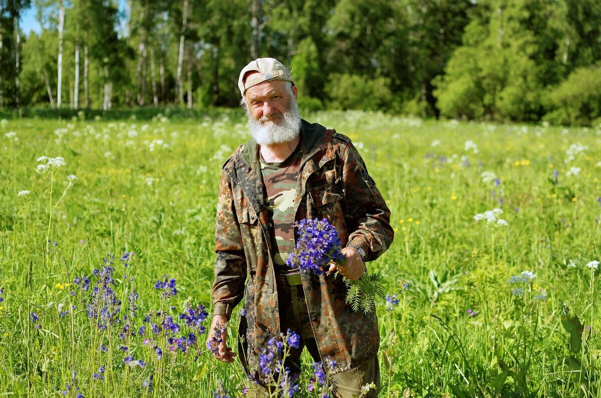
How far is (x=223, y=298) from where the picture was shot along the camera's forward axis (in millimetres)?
2271

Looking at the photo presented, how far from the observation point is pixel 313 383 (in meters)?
1.91

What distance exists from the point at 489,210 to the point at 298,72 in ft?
108

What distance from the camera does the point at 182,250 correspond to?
4207 millimetres

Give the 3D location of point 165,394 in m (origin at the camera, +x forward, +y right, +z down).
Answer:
(1.89, -0.54, 0.78)

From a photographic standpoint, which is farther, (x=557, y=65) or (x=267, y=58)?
(x=557, y=65)

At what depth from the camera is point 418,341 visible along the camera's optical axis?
293cm

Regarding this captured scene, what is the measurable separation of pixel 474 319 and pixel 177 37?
3450 centimetres

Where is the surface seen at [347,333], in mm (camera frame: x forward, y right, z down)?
(2062, 206, 587)

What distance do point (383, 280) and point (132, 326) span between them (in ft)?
6.46

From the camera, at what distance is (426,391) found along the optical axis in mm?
2605

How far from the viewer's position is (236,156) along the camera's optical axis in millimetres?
2309

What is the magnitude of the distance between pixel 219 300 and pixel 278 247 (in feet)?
1.33

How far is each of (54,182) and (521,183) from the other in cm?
693

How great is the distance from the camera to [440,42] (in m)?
42.7

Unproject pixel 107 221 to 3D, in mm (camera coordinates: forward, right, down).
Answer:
(4977, -2023, 232)

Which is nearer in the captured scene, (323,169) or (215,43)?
(323,169)

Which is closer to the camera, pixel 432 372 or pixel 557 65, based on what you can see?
pixel 432 372

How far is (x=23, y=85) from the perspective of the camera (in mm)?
41469

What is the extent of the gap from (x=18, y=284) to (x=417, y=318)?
2.77 meters

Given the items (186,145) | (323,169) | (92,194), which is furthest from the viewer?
(186,145)

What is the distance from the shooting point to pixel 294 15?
3769 cm

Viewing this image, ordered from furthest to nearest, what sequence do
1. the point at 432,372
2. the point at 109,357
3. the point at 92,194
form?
the point at 92,194, the point at 432,372, the point at 109,357
